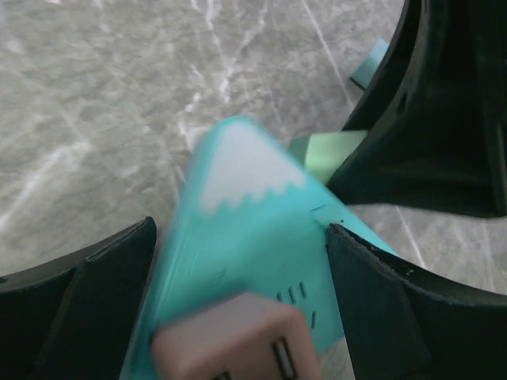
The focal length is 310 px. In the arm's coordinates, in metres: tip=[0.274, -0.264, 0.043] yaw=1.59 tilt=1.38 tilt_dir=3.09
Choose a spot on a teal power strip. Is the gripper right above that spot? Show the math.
Teal power strip: pixel (254, 215)
Going straight down, the gripper lands at: (240, 228)
Error right in the picture ≈ 0.002 m
Error up in the picture ≈ 0.001 m
Picture right, in the arm's axes = (cos(yaw), sin(yaw)) = (cos(1.59), sin(1.59)) = (-0.019, 1.000)
Picture up, in the arm's axes = (-sin(yaw), cos(yaw)) = (-1.000, -0.019)
Move = error right × picture right + error up × picture up = 0.002 × (-0.019, 1.000) + 0.001 × (-1.000, -0.019) = (-0.001, 0.002) m
Target = tip + move = (0.274, -0.264) + (-0.001, 0.002) = (0.273, -0.262) m
Length of the move = √((-0.001)² + 0.002²) = 0.002 m
Lined up (within 0.02 m)? 0.002 < 0.02, so yes
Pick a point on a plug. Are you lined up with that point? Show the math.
Plug: pixel (250, 336)
Going straight down, the gripper lands at: (240, 228)
Error right in the picture ≈ -0.009 m (measured parallel to the ground, though from here the point appears right of the landing spot)
Error up in the picture ≈ -0.050 m
Picture right, in the arm's axes = (cos(yaw), sin(yaw)) = (cos(1.59), sin(1.59)) = (-0.019, 1.000)
Picture up, in the arm's axes = (-sin(yaw), cos(yaw)) = (-1.000, -0.019)
Move = error right × picture right + error up × picture up = -0.009 × (-0.019, 1.000) + (-0.050) × (-1.000, -0.019) = (0.050, -0.008) m
Target = tip + move = (0.274, -0.264) + (0.050, -0.008) = (0.324, -0.272) m
Length of the move = √(0.050² + (-0.008)²) = 0.051 m
Lined up (within 0.02 m)? 0.051 ≥ 0.02, so no
